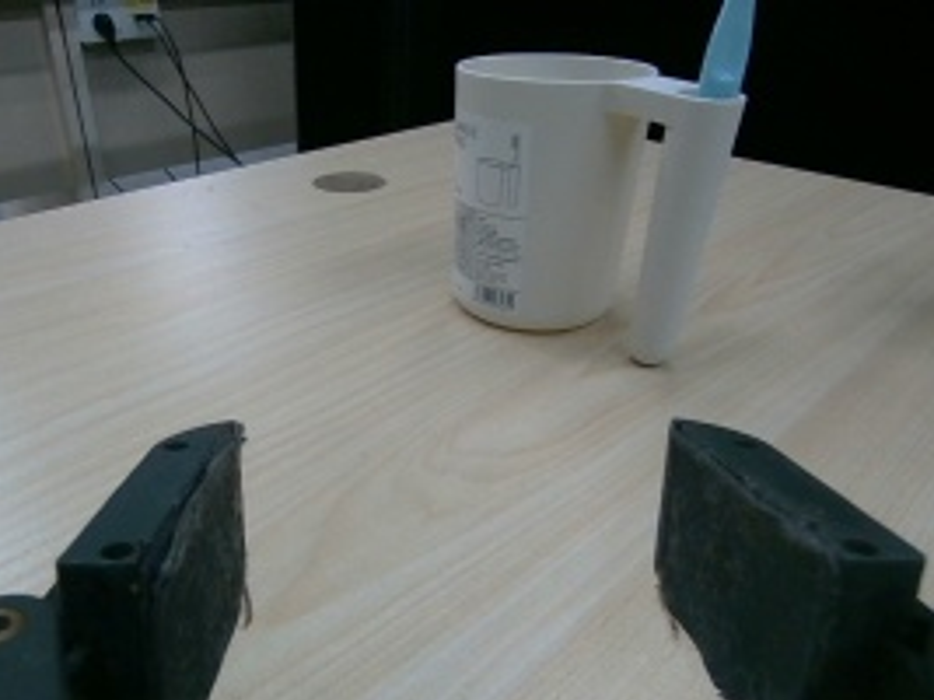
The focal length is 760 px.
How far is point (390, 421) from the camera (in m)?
0.256
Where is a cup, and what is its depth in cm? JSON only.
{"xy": [557, 113], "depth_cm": 26.0}
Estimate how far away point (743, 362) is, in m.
0.297
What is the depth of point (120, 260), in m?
0.375
